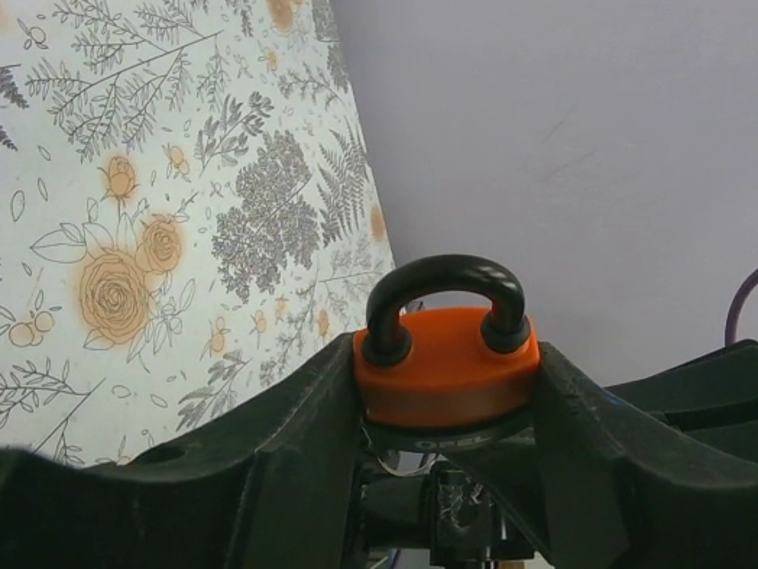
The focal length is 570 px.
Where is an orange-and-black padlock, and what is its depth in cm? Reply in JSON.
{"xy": [444, 374], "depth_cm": 12.1}
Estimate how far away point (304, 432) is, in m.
0.09
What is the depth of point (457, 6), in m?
0.55
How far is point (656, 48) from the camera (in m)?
0.54
